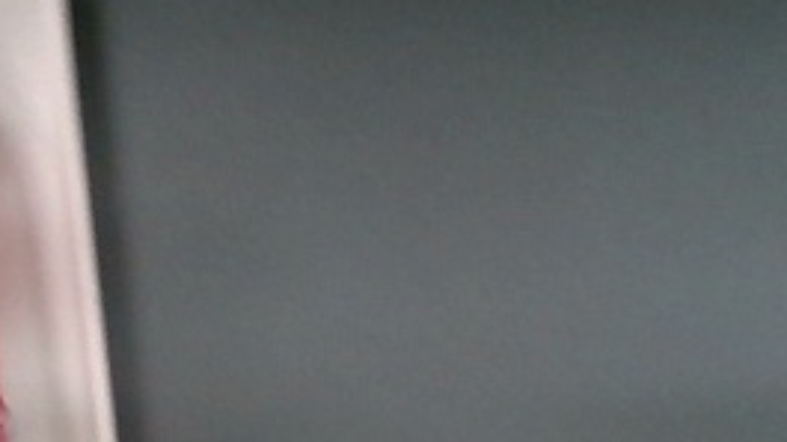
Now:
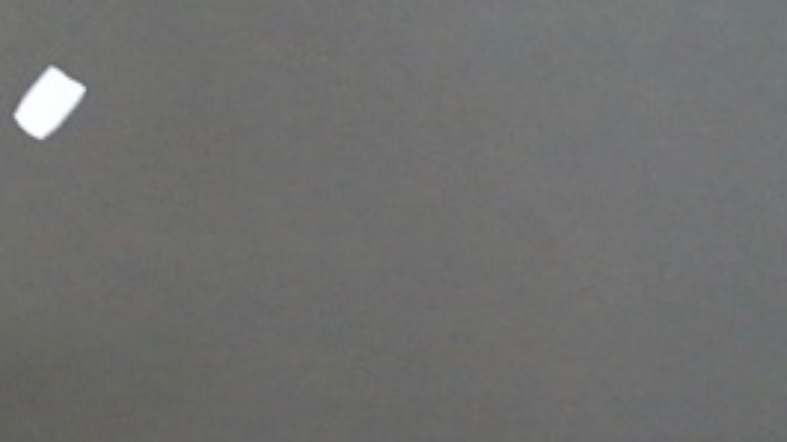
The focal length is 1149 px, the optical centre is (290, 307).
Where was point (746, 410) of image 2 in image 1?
out of view
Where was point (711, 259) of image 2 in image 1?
out of view
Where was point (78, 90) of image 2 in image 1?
out of view
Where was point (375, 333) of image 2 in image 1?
out of view
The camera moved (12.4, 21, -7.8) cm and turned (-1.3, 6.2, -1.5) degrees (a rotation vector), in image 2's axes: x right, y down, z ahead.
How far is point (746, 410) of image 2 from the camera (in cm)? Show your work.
Same point in image 1: out of view, so can't triangulate
Depth by eye: about 53.7 cm
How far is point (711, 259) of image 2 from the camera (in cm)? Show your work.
Same point in image 1: out of view, so can't triangulate
Depth by eye: about 51.9 cm
